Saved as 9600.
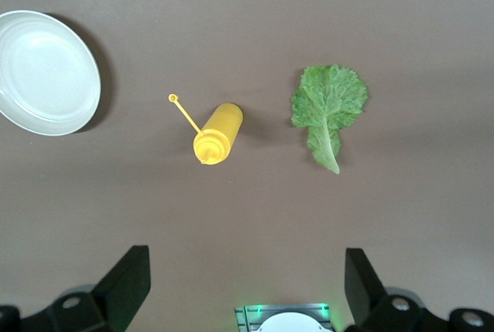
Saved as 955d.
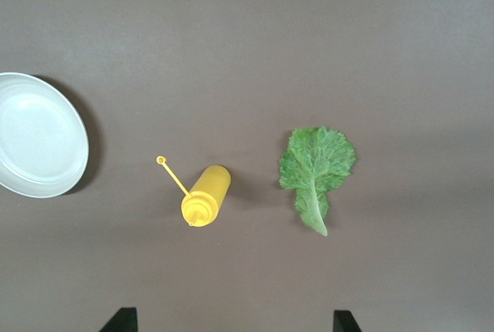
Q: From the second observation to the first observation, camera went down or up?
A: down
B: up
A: A
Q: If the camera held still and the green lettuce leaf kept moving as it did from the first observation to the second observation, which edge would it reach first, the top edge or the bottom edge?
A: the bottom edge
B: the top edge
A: A
